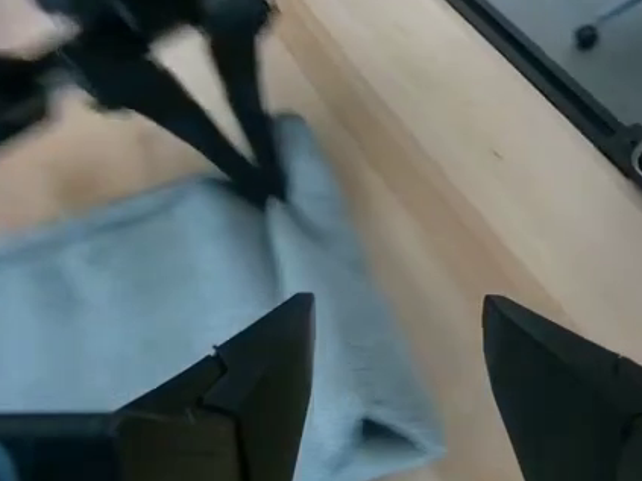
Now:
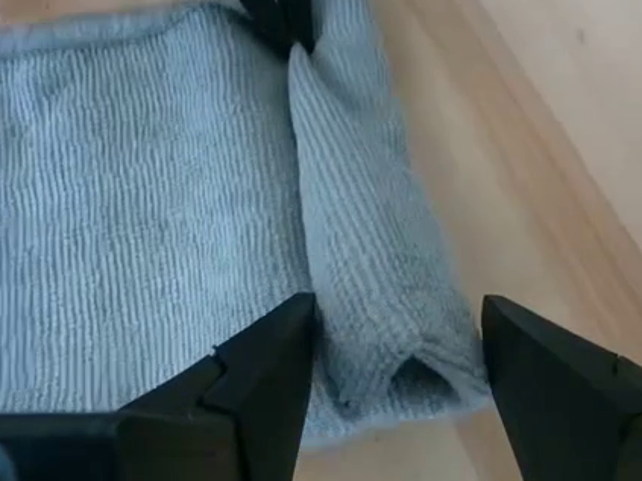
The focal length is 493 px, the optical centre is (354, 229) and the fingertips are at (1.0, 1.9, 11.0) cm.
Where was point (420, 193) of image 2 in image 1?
[377, 295]
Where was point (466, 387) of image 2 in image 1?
[422, 438]
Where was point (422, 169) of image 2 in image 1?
[383, 276]
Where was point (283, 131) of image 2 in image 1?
[270, 266]
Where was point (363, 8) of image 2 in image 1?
[320, 162]
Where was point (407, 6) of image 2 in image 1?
[358, 152]
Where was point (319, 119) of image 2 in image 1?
[295, 256]
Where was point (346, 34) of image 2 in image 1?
[309, 184]
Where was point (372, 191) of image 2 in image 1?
[338, 302]
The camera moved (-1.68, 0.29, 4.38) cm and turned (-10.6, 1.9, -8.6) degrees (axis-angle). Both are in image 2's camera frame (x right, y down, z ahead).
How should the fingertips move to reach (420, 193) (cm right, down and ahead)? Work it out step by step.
Match in image 1: (377, 295)
Lens distortion: small
Corrected for the turn = (377, 295) rotated by (10.6, -1.9, 8.6) degrees = (357, 205)
Shift in x = 357 - 420 = -63 px
Pixels from centre = 357 - 354 = 3 px
Depth = (focal length * move right - pixels from centre * move ahead) / shift = (493 * (-1.68) - 3 * 4.38) / (-63) = (-828.24 - 13.14) / (-63) = -841.38 / (-63) = 13.4 cm
Right of the camera = (x - centre x) * depth / focal length = (420 - 354) * 13.4 / 493 = 1.8 cm
Down from the camera = (y - centre y) * depth / focal length = (193 - 229) * 13.4 / 493 = -1.0 cm
Offset = (right, down, depth) - fingertips = (1.8, -1.0, 13.4) - (1.0, 1.9, 11.0) = (0.8, -2.9, 2.4) cm
Is that point where the fingertips would close? no
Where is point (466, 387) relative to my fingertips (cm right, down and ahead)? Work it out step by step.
Match in image 1: (422, 438)
Lens distortion: small
Corrected for the turn = (422, 438) rotated by (10.6, -1.9, 8.6) degrees = (379, 343)
Shift in x = 379 - 466 = -87 px
Pixels from centre = 379 - 354 = 25 px
Depth = (focal length * move right - pixels from centre * move ahead) / shift = (493 * (-1.68) - 25 * 4.38) / (-87) = (-828.24 - 109.5) / (-87) = -937.74 / (-87) = 10.8 cm
Right of the camera = (x - centre x) * depth / focal length = (466 - 354) * 10.8 / 493 = 2.5 cm
Down from the camera = (y - centre y) * depth / focal length = (387 - 229) * 10.8 / 493 = 3.5 cm
Offset = (right, down, depth) - fingertips = (2.5, 3.5, 10.8) - (1.0, 1.9, 11.0) = (1.5, 1.6, -0.2) cm
Is that point where the fingertips would close? maybe
